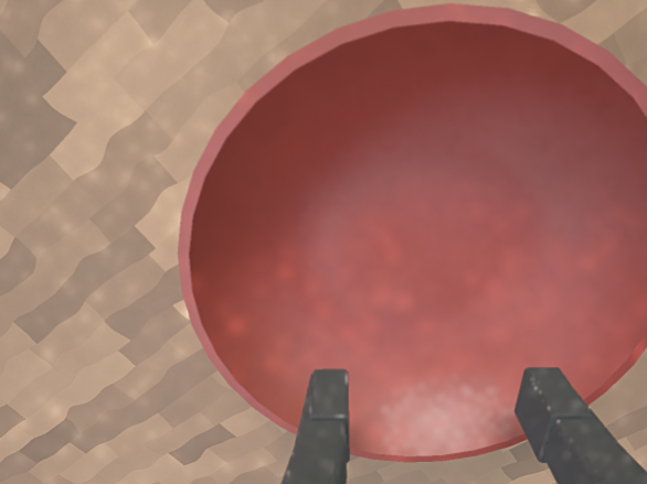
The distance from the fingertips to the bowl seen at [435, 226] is 5.1cm.
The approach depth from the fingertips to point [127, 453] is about 4.6cm.
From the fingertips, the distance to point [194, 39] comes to 11.6cm.
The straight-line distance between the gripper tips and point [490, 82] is 7.9cm.
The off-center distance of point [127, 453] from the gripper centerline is 12.3cm left.
